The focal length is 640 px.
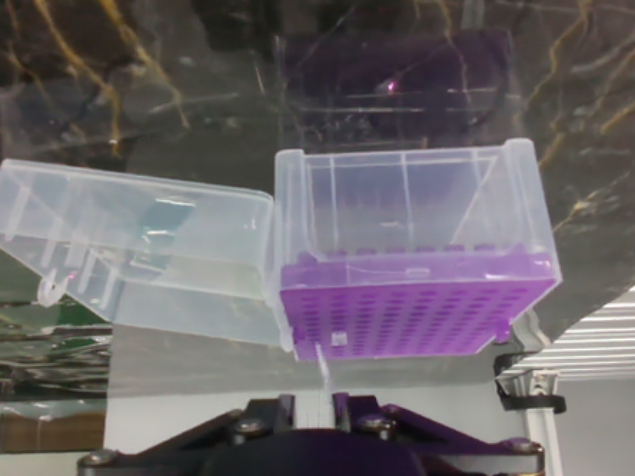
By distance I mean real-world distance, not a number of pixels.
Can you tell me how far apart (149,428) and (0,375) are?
25.9cm

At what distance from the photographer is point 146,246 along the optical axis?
0.186 m

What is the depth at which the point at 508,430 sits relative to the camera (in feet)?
2.552

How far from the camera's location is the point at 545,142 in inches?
7.92

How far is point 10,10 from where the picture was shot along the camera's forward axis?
0.450 ft

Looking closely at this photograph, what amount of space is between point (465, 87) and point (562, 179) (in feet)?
0.253

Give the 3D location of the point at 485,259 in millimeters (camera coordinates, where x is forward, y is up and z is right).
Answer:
(185, -6, 48)

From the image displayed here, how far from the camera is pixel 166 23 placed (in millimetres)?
143

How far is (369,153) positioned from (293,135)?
0.026m

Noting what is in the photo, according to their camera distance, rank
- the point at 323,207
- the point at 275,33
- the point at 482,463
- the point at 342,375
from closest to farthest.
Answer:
the point at 482,463 → the point at 275,33 → the point at 323,207 → the point at 342,375

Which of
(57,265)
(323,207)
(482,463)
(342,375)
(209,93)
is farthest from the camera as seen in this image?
(342,375)

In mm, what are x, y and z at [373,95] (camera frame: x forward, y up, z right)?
(172, 38, 15)

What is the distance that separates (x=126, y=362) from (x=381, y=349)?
324mm

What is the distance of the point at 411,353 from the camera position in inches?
11.48

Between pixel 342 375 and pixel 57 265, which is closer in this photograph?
pixel 57 265

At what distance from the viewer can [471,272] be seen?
0.183m

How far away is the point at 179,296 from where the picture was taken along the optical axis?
0.310 metres

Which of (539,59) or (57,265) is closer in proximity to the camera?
(539,59)

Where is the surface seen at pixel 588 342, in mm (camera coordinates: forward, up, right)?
(539, -87, 225)

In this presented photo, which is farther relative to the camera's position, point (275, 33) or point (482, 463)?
point (275, 33)

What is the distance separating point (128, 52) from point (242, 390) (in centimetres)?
61.9

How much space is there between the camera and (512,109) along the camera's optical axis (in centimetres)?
18.2
